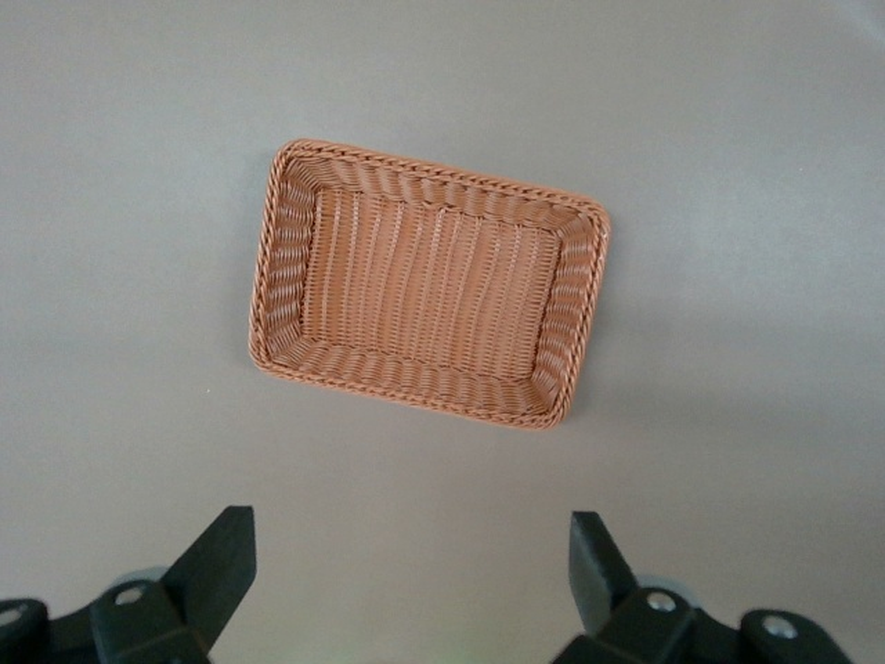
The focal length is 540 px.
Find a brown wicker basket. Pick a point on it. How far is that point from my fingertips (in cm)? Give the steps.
Where the fingertips would meet: pixel (413, 540), depth ≈ 16.4 cm
Brown wicker basket: pixel (425, 284), depth ≈ 60.4 cm
Forward = object depth − fingertip depth = 60.4 − 16.4 = 44.0 cm
Right of the fingertips ≈ -1.4 cm
Down from the fingertips ≈ -12.3 cm
Distance = √(forward² + right² + down²) = √(44.0² + (-1.4)² + (-12.3)²) = 45.7 cm
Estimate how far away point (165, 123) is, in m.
0.587
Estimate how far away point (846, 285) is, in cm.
59.6
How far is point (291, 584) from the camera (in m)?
0.677
